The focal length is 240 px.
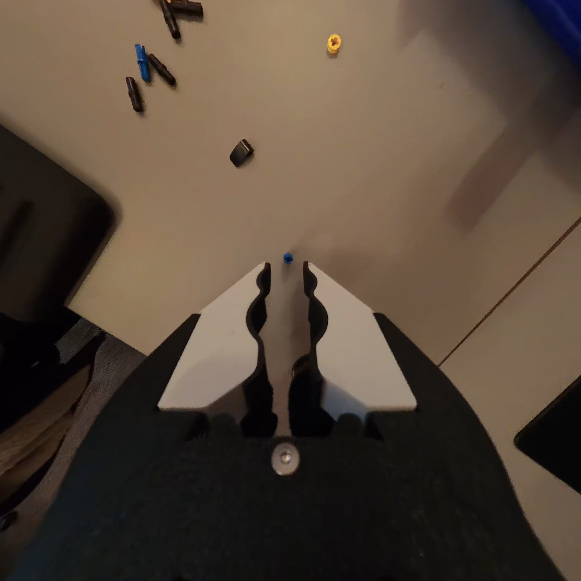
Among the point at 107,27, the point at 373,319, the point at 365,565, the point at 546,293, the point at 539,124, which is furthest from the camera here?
the point at 546,293

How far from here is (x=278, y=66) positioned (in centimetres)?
14.6

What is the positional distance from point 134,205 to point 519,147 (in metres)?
0.257

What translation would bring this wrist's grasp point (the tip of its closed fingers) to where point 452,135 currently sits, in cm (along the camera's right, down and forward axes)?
(10.6, -8.6, 0.6)

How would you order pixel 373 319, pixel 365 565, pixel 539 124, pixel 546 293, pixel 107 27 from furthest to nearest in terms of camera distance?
pixel 546 293, pixel 539 124, pixel 107 27, pixel 373 319, pixel 365 565

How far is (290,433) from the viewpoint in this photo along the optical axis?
0.670 ft

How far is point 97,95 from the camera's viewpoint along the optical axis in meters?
0.145

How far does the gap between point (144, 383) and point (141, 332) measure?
0.129m

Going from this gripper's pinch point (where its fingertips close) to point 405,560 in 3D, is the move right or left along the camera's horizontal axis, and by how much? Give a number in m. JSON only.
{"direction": "right", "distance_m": 0.019}

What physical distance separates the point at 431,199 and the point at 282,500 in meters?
0.187

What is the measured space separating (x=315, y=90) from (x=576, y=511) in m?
0.441

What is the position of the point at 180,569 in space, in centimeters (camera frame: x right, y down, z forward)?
(-1.7, 4.3, 3.7)

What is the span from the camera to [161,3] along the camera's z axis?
5.24 inches

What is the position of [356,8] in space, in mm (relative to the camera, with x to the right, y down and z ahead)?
(38, -163, 141)

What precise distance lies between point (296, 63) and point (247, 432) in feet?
0.851

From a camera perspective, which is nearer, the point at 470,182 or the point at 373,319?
the point at 373,319

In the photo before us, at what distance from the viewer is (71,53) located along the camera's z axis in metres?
0.140

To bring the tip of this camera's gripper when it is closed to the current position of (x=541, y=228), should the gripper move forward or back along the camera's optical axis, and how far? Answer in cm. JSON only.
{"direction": "forward", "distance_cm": 2.2}

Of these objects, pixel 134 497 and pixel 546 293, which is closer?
pixel 134 497

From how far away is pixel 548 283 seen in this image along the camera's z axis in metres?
0.184

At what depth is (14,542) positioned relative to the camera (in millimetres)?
1051

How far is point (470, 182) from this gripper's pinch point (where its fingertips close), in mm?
137

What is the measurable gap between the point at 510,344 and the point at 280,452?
9.03 inches

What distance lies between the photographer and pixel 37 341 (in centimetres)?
34.1

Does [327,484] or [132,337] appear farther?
[132,337]

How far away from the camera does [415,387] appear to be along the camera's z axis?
68 mm

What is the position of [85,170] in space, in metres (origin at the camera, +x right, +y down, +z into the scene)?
(-0.129, -0.076, 0.154)
